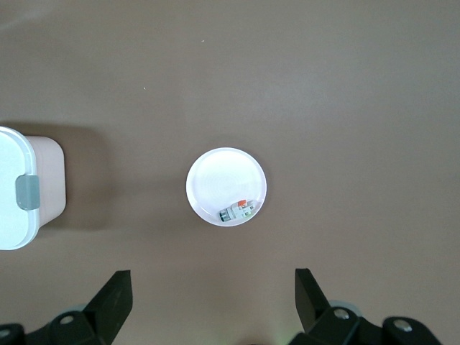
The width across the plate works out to 18.5 cm.
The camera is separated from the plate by 65.1 cm.
